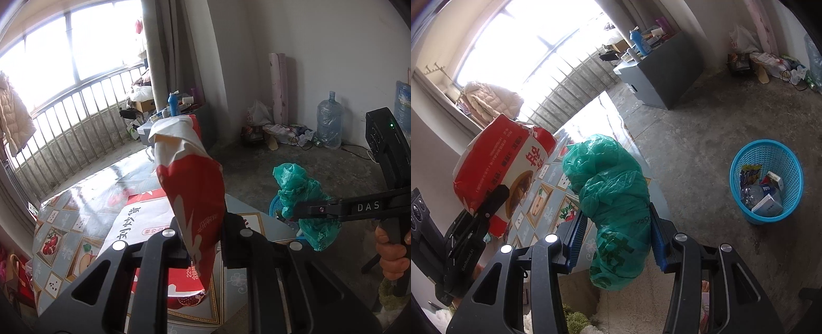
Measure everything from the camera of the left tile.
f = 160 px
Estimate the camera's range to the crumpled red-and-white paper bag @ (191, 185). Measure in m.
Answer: about 0.071 meters
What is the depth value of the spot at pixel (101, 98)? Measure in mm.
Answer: about 1719 millimeters
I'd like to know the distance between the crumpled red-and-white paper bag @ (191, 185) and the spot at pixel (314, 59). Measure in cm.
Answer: about 167.4 centimeters
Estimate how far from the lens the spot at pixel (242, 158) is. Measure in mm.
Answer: about 1256 millimeters
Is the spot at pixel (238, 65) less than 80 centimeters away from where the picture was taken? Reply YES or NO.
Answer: NO
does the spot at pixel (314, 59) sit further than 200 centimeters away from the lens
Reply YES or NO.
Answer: NO
